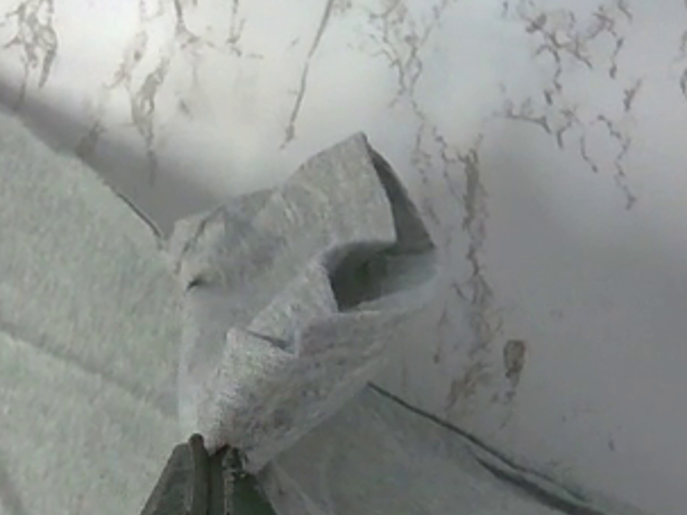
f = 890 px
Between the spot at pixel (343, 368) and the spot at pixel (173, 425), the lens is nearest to the spot at pixel (343, 368).
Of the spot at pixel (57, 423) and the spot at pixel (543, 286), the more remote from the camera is the spot at pixel (57, 423).
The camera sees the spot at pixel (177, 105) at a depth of 37.5 cm.
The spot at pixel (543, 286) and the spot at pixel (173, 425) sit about 15.9 cm from each other.
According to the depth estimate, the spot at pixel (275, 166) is 35.3 cm from the camera.
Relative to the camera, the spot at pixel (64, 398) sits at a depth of 38.9 cm.
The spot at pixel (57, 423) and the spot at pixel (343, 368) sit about 26.5 cm from each other.
